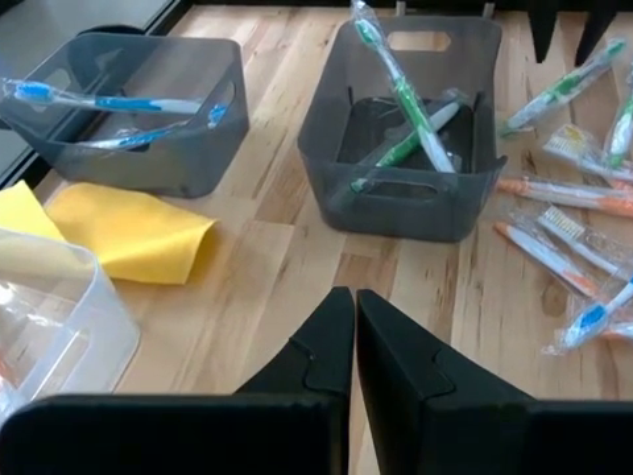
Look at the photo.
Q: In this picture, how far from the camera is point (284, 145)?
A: ~42.5 cm.
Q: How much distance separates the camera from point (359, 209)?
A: ~32.5 cm.
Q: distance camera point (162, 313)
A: ~32.1 cm.
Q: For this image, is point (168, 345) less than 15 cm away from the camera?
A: No.
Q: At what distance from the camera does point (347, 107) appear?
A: ~43.3 cm.
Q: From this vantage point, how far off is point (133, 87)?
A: ~49.3 cm.
